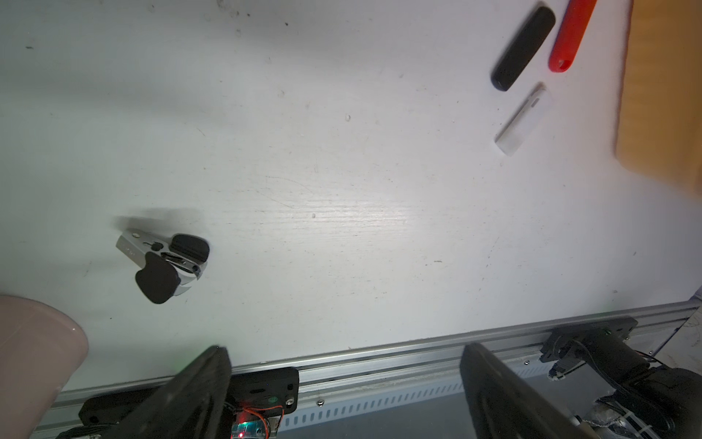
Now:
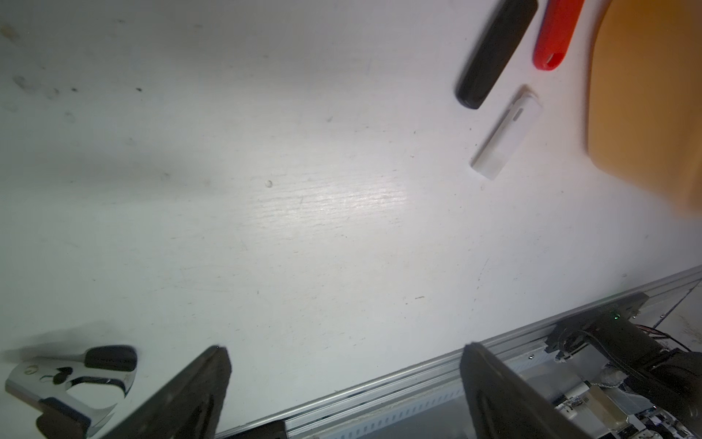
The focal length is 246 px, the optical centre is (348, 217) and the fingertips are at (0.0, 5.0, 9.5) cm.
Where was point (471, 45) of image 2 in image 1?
[506, 42]
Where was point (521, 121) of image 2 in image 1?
[537, 108]
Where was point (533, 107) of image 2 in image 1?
[547, 99]
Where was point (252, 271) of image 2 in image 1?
[316, 194]
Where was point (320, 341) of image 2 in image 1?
[349, 284]
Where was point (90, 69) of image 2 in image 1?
[262, 3]
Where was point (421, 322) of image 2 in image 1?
[435, 290]
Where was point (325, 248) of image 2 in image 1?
[374, 188]
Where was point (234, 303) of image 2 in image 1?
[295, 221]
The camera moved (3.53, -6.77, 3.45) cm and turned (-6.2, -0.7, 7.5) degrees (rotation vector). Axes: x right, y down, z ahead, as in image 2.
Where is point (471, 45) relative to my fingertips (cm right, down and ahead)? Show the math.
In image 1: (506, 42)
Lens distortion: small, but non-square pixels can throw off triangulation
Depth by eye ~ 13.0 cm
Right of the camera ~ 6.5 cm
Down from the camera ~ -8.5 cm
From the fingertips = (right, down, depth) - fingertips = (6.5, -8.5, 13.0) - (0.0, 5.0, 9.5) = (6.5, -13.5, 3.5) cm
Between the fingers? no
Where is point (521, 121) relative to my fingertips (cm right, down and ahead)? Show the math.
In image 1: (537, 108)
Lens distortion: small
With the camera's turn undone = (537, 108) rotated by (6.2, 0.7, -7.5) degrees = (535, 47)
Disparity in y = 47 - 121 = -74 px
Pixels from centre = 47 - 217 = -170 px
Depth = (focal length * move down - pixels from centre * move ahead) / disparity = (246 * (-6.77) - (-170) * 3.45) / (-74) = (-1665.42 - (-586.5)) / (-74) = -1078.92 / (-74) = 14.6 cm
Right of the camera ~ 10.3 cm
Down from the camera ~ -5.3 cm
From the fingertips = (right, down, depth) - fingertips = (10.3, -5.3, 14.6) - (0.0, 5.0, 9.5) = (10.3, -10.3, 5.1) cm
Between the fingers? no
